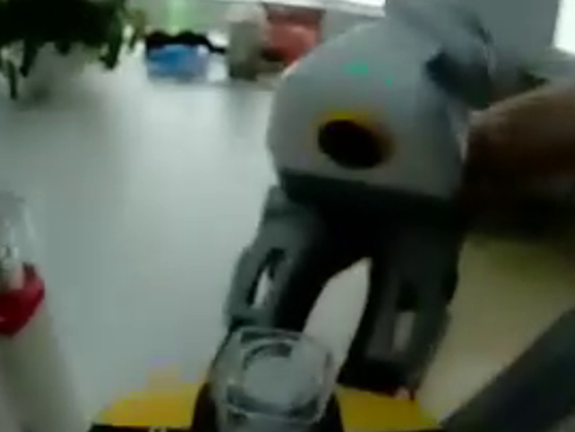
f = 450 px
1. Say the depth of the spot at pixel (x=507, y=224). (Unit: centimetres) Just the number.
233.2
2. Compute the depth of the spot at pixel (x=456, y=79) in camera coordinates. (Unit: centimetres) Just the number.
14.6
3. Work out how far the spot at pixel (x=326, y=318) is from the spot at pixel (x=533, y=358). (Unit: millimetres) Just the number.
201
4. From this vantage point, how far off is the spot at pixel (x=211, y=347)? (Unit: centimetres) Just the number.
33.1
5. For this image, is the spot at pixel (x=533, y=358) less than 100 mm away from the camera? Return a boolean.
false
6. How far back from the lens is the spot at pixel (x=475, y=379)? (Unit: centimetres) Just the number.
136.9
